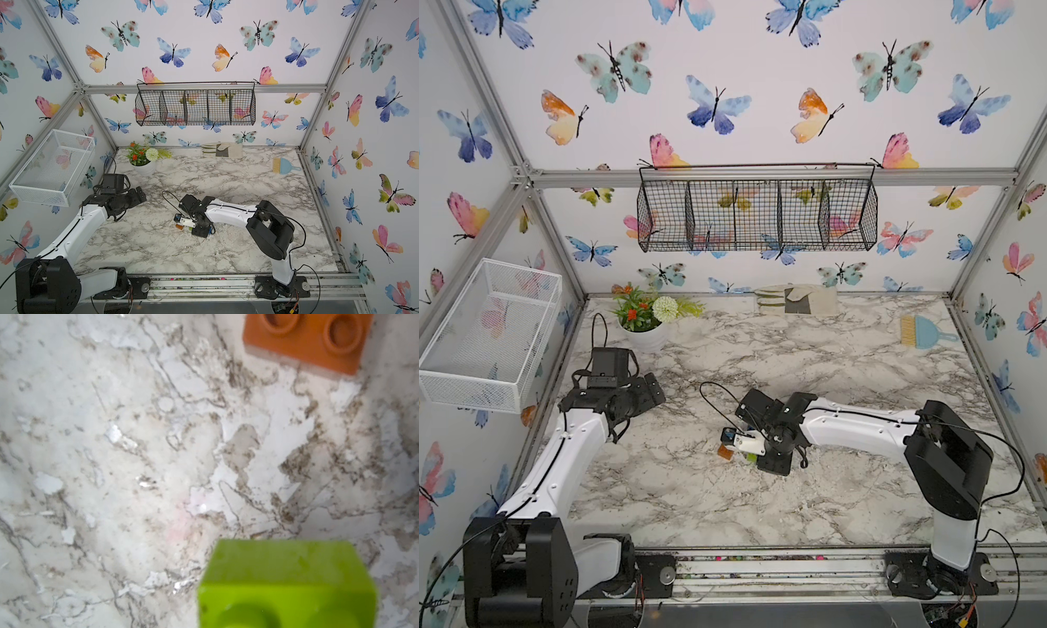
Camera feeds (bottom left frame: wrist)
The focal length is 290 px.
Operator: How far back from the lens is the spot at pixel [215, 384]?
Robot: 0.098 m
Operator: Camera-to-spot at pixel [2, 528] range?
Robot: 0.121 m
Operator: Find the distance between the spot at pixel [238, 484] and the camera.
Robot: 0.104 m
